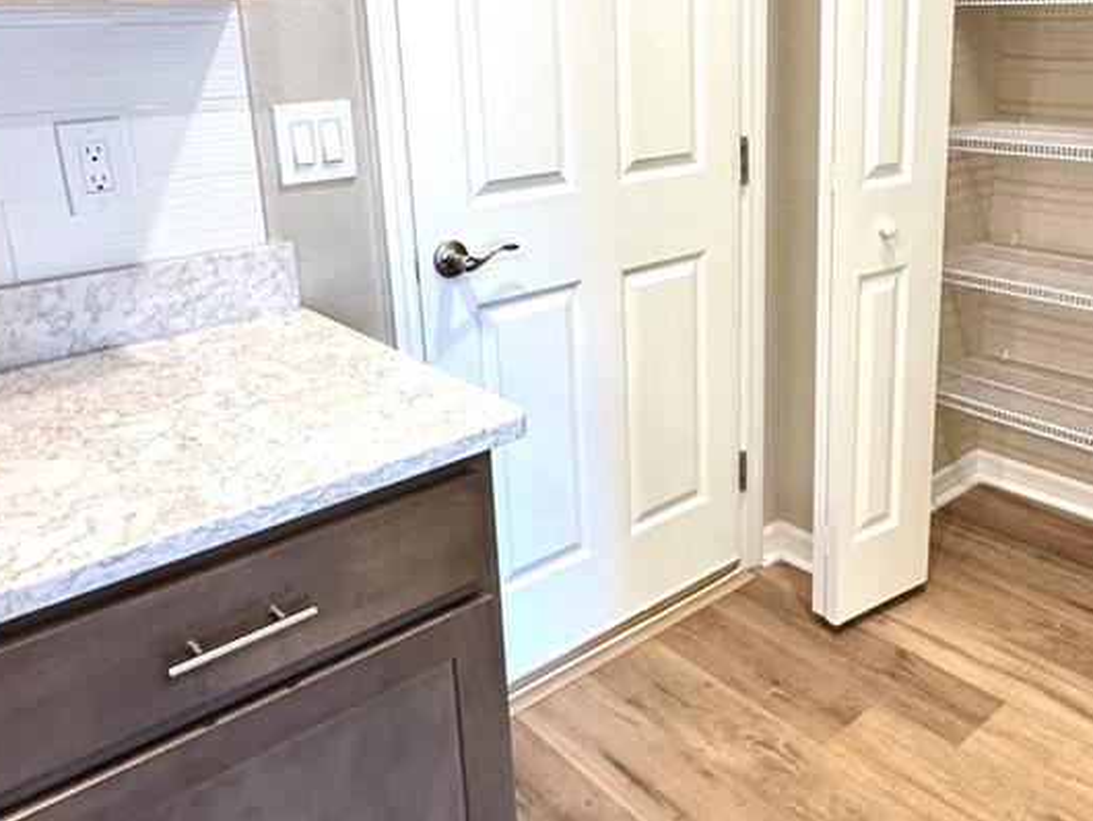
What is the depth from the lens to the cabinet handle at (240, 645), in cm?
94.1
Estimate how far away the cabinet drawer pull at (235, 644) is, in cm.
94.1
